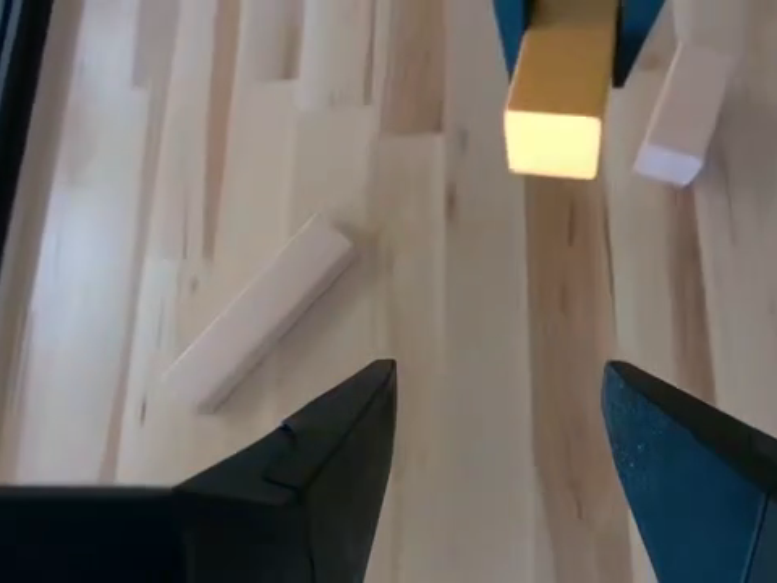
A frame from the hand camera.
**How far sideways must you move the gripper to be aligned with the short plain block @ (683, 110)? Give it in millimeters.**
right by 98

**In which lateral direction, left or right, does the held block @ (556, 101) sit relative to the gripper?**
right

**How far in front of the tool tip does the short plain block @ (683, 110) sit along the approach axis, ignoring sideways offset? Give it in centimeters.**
17.3

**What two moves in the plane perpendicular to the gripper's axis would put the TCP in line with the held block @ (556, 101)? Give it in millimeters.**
right by 18; up by 57

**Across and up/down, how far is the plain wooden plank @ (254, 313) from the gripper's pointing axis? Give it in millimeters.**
left by 119; down by 47

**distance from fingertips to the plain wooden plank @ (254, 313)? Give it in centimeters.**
20.5

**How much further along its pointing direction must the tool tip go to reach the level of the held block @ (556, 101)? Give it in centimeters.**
6.9

